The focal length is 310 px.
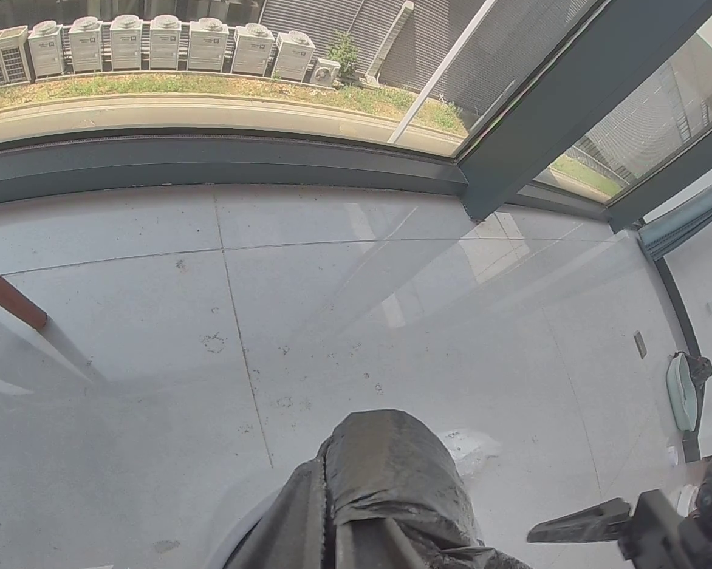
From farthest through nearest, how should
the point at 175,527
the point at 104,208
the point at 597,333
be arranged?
1. the point at 597,333
2. the point at 104,208
3. the point at 175,527

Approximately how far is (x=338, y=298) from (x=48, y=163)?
533mm

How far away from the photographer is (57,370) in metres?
0.29

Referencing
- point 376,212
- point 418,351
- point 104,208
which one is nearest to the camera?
point 104,208

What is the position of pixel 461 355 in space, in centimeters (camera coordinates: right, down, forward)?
(21.2, 13.9, 61.3)

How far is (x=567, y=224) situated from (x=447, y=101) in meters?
0.95

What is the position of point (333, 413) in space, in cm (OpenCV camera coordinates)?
(-3.0, 19.1, 44.5)

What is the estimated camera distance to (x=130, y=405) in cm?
32.1

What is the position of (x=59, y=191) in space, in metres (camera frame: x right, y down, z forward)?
(-0.471, -0.161, 0.369)

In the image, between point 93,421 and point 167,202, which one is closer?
point 93,421

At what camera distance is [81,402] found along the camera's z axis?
0.29 m

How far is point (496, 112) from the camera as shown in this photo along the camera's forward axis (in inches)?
28.06

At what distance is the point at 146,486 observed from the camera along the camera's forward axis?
11.28 inches

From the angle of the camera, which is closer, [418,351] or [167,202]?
[167,202]

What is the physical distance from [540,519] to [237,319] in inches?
29.21

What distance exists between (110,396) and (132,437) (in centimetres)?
6.0

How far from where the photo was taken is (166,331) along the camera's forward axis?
384mm

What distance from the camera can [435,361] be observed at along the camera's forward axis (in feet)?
1.89

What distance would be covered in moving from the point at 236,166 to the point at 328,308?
0.30m

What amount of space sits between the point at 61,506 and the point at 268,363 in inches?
13.41

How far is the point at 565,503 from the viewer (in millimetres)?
581

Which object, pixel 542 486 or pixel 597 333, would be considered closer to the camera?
pixel 542 486

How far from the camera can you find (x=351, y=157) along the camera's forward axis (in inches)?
25.46
